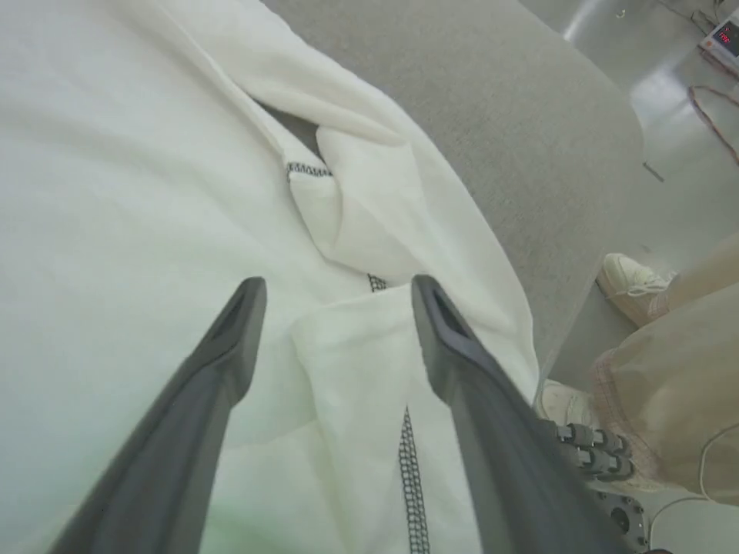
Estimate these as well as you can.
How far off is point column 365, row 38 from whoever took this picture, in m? Around 0.262 m
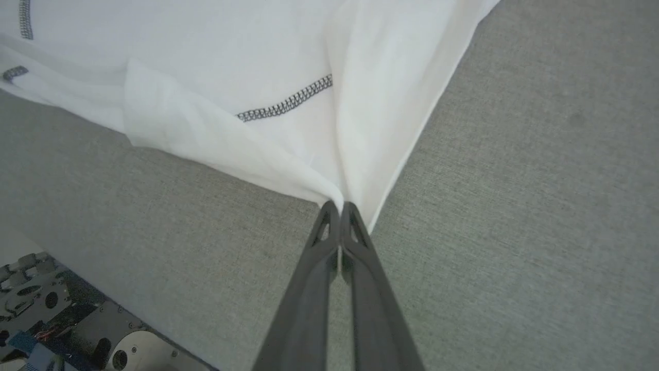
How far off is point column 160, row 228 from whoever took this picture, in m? Around 0.164 m
